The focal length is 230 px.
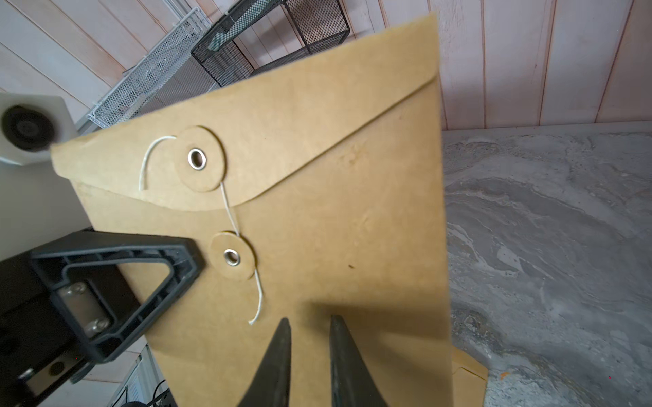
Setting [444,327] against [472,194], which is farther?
[472,194]

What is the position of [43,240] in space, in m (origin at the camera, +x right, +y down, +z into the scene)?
(-0.143, 0.020, 0.121)

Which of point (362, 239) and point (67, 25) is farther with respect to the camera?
point (67, 25)

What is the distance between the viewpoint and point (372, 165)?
0.072 metres

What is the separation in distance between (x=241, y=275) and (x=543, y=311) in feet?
1.221

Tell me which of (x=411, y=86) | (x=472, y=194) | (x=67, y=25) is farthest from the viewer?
(x=67, y=25)

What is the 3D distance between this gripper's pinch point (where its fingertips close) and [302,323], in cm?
0.6

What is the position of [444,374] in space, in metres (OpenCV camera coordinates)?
(0.049, 0.061, 0.085)

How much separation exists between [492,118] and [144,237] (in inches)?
23.16

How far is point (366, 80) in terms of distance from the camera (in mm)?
66

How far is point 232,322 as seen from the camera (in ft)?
0.366

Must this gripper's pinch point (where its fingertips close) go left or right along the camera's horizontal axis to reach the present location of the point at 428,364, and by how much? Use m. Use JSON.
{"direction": "right", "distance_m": 0.043}

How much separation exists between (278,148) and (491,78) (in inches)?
19.97

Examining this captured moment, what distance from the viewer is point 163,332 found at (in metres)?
0.131

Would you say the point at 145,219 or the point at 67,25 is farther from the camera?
the point at 67,25

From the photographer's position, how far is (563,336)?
0.259 metres

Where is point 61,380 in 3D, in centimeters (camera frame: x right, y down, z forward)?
(-11.9, 7.9, 10.7)

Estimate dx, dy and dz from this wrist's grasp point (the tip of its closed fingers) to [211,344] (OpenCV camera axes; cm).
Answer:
(-5.5, 2.1, 2.7)

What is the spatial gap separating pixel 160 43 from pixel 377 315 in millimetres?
688

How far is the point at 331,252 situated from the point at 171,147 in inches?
2.93

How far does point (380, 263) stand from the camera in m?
0.080

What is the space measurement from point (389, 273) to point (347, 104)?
55mm

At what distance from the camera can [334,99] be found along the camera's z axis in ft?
0.229

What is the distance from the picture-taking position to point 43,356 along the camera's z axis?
0.104 metres

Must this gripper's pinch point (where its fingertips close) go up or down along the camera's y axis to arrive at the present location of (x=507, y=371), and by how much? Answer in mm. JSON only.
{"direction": "down", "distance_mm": 138}

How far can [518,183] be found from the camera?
365mm

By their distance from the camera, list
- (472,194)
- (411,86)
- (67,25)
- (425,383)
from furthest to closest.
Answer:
(67,25) → (472,194) → (425,383) → (411,86)
